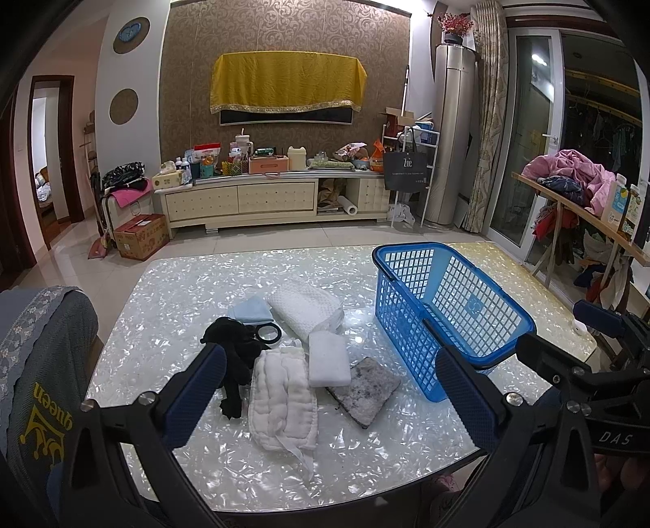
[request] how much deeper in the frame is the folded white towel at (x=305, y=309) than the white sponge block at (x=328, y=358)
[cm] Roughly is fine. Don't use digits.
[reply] eight centimetres
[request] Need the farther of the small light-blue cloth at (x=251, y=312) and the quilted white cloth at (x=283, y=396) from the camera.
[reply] the small light-blue cloth
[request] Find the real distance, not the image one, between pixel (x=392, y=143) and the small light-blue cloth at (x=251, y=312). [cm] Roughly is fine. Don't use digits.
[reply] one hundred eighty-seven centimetres
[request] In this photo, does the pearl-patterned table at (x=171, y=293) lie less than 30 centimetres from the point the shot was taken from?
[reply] nope
